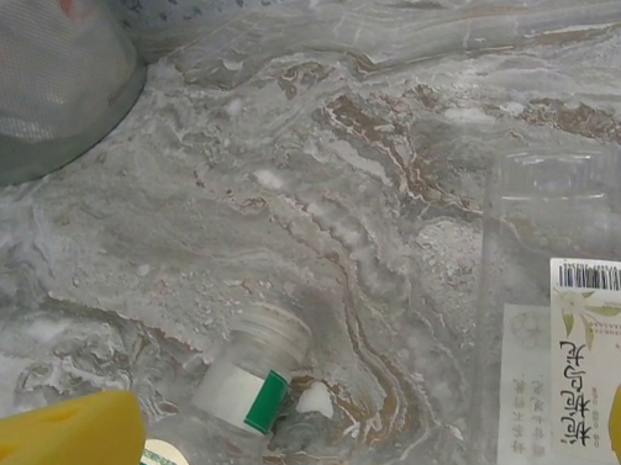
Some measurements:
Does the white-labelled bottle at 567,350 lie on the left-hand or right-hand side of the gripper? Right for the white-labelled bottle at 567,350.
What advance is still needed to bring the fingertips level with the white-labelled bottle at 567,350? Looks like 3.2 inches.
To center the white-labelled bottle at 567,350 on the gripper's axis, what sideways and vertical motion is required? It's 3.0 inches to the right and 2.1 inches down.
